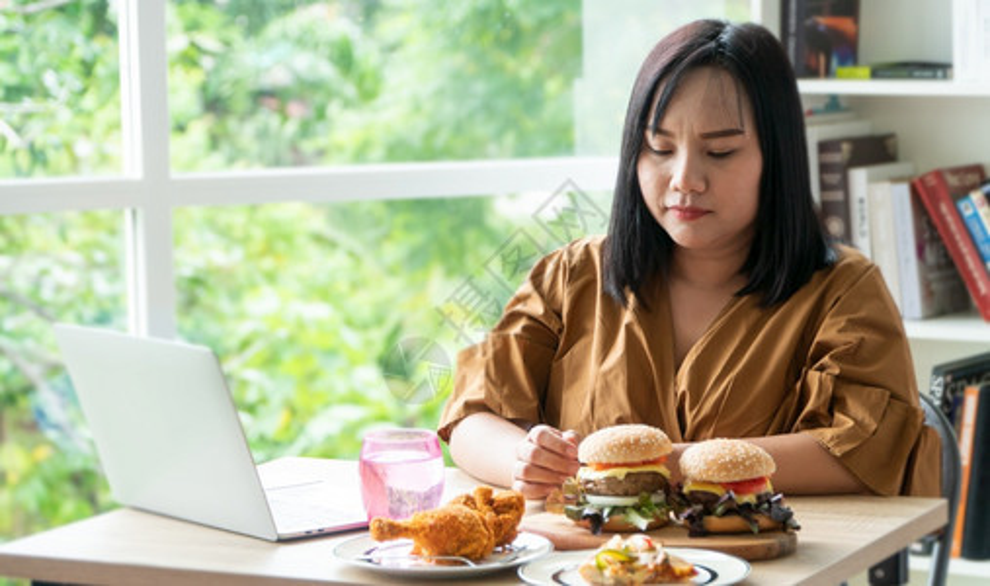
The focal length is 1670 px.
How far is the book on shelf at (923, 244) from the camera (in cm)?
316.4
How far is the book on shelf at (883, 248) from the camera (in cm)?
318.6
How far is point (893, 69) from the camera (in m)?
3.169
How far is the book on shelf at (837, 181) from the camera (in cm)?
323.6
